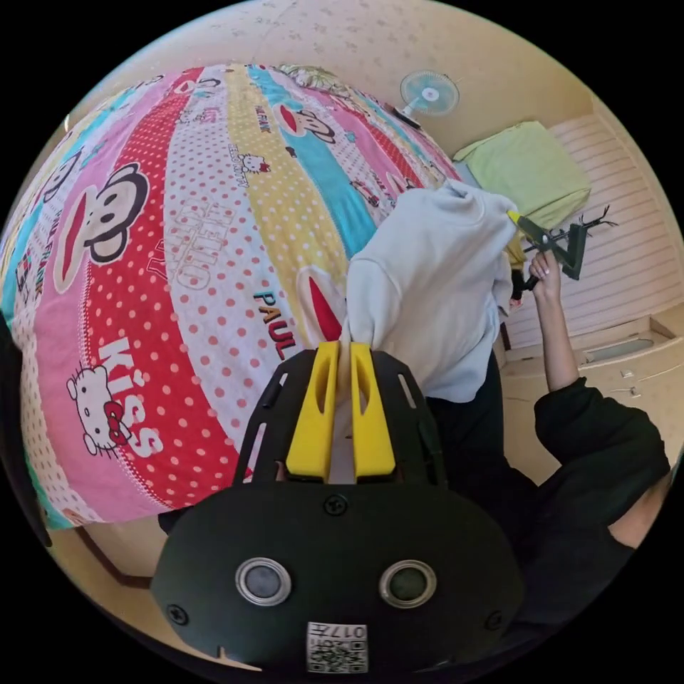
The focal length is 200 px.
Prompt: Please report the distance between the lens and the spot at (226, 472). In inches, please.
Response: About 5.8 inches.

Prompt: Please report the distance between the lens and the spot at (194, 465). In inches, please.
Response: About 5.1 inches.

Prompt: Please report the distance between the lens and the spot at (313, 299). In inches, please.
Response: About 8.0 inches.

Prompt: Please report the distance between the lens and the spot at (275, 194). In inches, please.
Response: About 8.2 inches.

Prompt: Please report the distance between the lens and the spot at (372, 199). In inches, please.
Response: About 12.4 inches.

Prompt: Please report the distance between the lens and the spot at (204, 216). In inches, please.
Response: About 6.3 inches.

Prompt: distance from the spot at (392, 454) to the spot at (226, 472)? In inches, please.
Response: About 6.7 inches.

